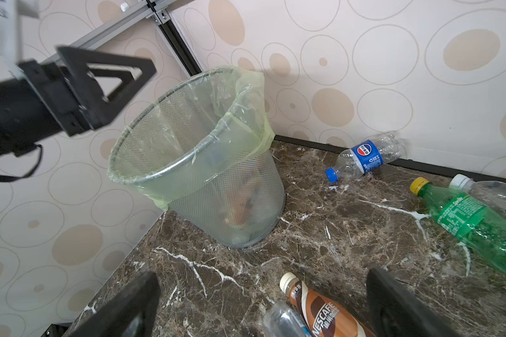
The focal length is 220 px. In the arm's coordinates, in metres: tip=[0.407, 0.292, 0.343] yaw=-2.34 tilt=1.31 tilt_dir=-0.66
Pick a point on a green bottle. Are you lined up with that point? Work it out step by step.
Green bottle: pixel (477, 234)
Spot straight below the gripper: below the picture
Error right in the picture ~ 0.214 m
Error up in the picture ~ 0.111 m
Picture right, in the arm's axes = (cos(yaw), sin(yaw)) = (cos(-2.34), sin(-2.34)) = (-0.696, -0.718)
Picture up, in the arm's axes = (-sin(yaw), cos(yaw)) = (0.718, -0.696)
Move = error right * picture right + error up * picture up = 0.214 * (-0.696, -0.718) + 0.111 * (0.718, -0.696) = (-0.069, -0.231) m
Goal = tip + move = (0.407, 0.292) + (-0.069, -0.231) = (0.338, 0.061) m
Distance to move = sqrt((-0.069)**2 + (-0.231)**2) = 0.241 m
Lined up (within 0.02 m)? 0.241 >= 0.02, so no
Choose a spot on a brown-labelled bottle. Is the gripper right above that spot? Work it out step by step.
Brown-labelled bottle: pixel (327, 320)
Spot straight below the gripper: below the picture
Error right in the picture ~ -0.010 m
Error up in the picture ~ 0.036 m
Picture right, in the arm's axes = (cos(yaw), sin(yaw)) = (cos(-2.34), sin(-2.34)) = (-0.696, -0.718)
Picture up, in the arm's axes = (-sin(yaw), cos(yaw)) = (0.718, -0.696)
Move = error right * picture right + error up * picture up = -0.010 * (-0.696, -0.718) + 0.036 * (0.718, -0.696) = (0.033, -0.018) m
Goal = tip + move = (0.407, 0.292) + (0.033, -0.018) = (0.440, 0.274) m
Distance to move = sqrt(0.033**2 + (-0.018)**2) = 0.038 m
Lined up (within 0.02 m)? 0.038 >= 0.02, so no
